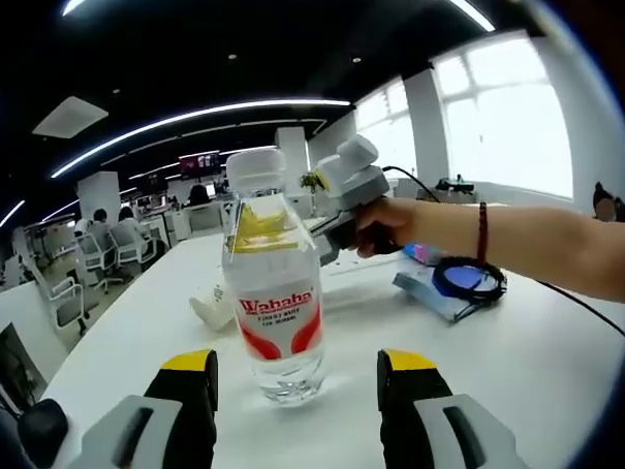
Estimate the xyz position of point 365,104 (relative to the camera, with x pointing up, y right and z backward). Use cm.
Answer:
(294.5, 120.7, -419.8)

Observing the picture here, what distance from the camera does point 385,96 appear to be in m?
3.467

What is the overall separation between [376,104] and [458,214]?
182.85 inches

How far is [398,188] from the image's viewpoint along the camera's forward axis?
2.908 meters

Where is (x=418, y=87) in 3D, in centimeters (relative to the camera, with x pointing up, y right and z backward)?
(235.1, 168.9, -255.0)

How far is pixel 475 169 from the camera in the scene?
203.5 cm

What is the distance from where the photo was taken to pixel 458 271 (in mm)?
301

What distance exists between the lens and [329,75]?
3.277 metres

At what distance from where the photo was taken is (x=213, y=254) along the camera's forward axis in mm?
575

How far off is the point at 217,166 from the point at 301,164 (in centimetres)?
267.4

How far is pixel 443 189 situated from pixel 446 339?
251.4 cm

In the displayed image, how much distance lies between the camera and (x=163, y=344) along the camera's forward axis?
199 millimetres

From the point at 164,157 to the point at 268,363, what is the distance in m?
5.938

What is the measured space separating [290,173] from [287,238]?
229.51 inches

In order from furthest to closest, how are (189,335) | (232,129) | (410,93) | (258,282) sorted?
1. (232,129)
2. (410,93)
3. (189,335)
4. (258,282)

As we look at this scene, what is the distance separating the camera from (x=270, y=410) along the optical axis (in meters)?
0.127

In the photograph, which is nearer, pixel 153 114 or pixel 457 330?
pixel 457 330

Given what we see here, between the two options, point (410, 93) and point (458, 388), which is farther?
point (410, 93)

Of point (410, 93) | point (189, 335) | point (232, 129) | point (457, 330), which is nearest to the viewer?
point (457, 330)

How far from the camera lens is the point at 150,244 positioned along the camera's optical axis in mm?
2806

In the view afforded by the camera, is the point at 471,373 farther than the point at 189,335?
No

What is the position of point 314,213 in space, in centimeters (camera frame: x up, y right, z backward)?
(32.3, 3.1, -332.5)

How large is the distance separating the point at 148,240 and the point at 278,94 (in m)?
3.681
